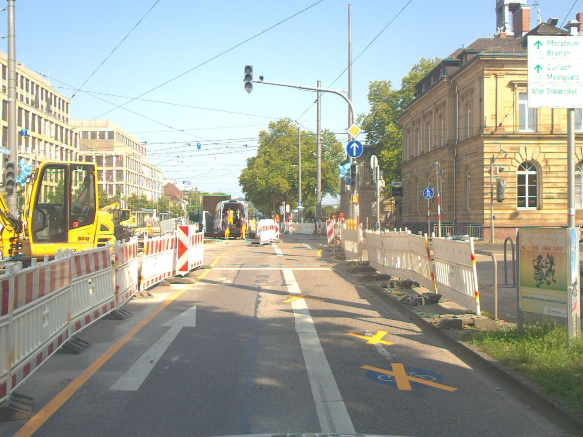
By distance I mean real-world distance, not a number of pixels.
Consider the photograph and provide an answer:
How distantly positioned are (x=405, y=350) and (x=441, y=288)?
3512 millimetres

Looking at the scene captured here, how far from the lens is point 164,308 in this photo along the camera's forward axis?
9.54m

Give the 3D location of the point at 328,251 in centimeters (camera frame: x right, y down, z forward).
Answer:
(149, 129, 2410)

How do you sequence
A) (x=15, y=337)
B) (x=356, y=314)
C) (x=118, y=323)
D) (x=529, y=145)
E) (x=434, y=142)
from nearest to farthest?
(x=15, y=337) → (x=118, y=323) → (x=356, y=314) → (x=529, y=145) → (x=434, y=142)

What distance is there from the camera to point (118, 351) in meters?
6.55

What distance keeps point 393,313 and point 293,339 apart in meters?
2.52

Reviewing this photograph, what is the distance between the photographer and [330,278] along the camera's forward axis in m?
14.4

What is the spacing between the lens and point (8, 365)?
442 cm

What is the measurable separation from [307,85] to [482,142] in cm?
1767

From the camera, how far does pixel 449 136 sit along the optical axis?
3994 cm

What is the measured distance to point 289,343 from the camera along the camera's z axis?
7104mm

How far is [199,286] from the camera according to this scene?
1290 centimetres

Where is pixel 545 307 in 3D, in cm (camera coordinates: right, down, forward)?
(250, 84, 582)

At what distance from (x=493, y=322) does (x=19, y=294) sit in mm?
5633

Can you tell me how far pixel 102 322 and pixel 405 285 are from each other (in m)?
6.10

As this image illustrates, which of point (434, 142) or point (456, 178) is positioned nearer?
point (456, 178)

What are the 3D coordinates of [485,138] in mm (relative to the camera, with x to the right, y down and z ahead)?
(11422, -4492, 34623)

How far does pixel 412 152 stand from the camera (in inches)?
1961

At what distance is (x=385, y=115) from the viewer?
243 ft

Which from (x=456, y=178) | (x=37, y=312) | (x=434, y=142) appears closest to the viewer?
(x=37, y=312)

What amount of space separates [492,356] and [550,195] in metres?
31.6

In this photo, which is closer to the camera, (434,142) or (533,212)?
(533,212)

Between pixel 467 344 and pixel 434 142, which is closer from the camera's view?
pixel 467 344
